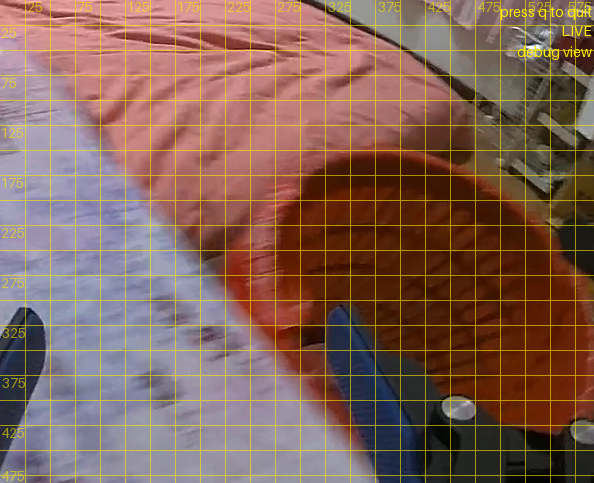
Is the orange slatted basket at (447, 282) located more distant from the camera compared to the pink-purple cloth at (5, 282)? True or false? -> true
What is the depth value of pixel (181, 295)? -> 22.7 cm
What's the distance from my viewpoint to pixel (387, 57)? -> 117.2 cm
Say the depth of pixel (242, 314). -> 23.2 cm
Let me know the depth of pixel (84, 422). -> 17.0 cm
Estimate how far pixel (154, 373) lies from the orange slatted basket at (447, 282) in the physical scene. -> 32.5 cm
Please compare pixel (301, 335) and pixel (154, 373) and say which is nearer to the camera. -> pixel (154, 373)
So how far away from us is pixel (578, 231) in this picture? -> 17.3 cm
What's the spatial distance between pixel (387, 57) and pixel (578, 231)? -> 111.0 cm
